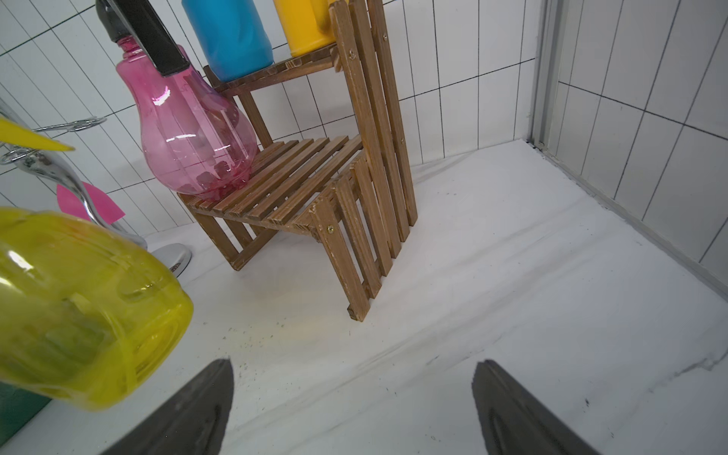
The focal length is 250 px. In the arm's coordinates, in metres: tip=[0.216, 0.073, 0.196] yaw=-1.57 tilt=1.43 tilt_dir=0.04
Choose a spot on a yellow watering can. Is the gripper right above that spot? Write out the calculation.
Yellow watering can: at (304, 14)
Going straight down, the gripper lands: below the image
Error right in the image ≈ -0.020 m
Error up in the image ≈ 0.281 m
Image right, in the arm's axes = (cos(yaw), sin(yaw)) = (cos(-1.57), sin(-1.57)) = (0.001, -1.000)
Image up, in the arm's axes = (-sin(yaw), cos(yaw)) = (1.000, 0.001)
Move = error right * image right + error up * image up = -0.020 * (0.001, -1.000) + 0.281 * (1.000, 0.001) = (0.281, 0.020) m
New position = tip + move = (0.216, 0.073) + (0.281, 0.020) = (0.497, 0.093) m
Length of the move = sqrt(0.281^2 + 0.020^2) = 0.282 m
Lined up (within 0.02 m)? 0.282 >= 0.02, so no
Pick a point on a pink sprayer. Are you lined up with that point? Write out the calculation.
Pink sprayer: at (198, 135)
Going straight down, the gripper lands: below the image
Error right in the image ≈ -0.203 m
Error up in the image ≈ 0.293 m
Image right, in the arm's axes = (cos(yaw), sin(yaw)) = (cos(-1.57), sin(-1.57)) = (0.001, -1.000)
Image up, in the arm's axes = (-sin(yaw), cos(yaw)) = (1.000, 0.001)
Move = error right * image right + error up * image up = -0.203 * (0.001, -1.000) + 0.293 * (1.000, 0.001) = (0.293, 0.203) m
New position = tip + move = (0.216, 0.073) + (0.293, 0.203) = (0.509, 0.276) m
Length of the move = sqrt(0.293^2 + 0.203^2) = 0.356 m
Lined up (within 0.02 m)? 0.356 >= 0.02, so no
